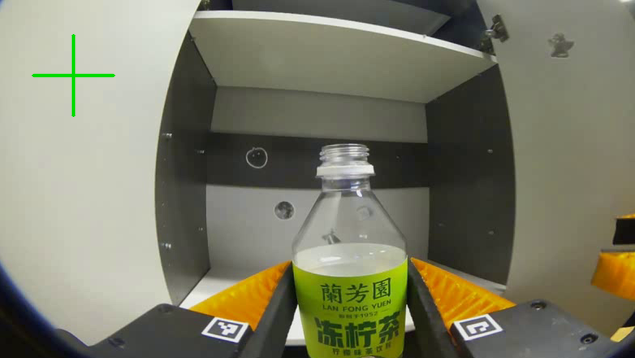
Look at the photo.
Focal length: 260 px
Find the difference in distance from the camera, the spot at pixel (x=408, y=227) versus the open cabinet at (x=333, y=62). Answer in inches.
6.9 inches.

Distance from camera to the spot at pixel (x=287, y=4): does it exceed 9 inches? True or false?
True.

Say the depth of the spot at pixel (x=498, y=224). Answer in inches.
13.9 inches.

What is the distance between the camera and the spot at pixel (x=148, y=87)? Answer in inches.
7.7 inches.

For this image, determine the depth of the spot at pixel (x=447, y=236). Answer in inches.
20.1 inches.

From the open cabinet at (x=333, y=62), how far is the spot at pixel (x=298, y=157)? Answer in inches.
8.9 inches.

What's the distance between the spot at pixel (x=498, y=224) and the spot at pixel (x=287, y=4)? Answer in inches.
24.5 inches.

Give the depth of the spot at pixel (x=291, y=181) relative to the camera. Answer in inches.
20.8 inches.

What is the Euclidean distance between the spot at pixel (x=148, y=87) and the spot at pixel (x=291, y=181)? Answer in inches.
14.4 inches.

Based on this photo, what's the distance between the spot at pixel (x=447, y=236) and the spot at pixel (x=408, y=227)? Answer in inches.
3.8 inches.

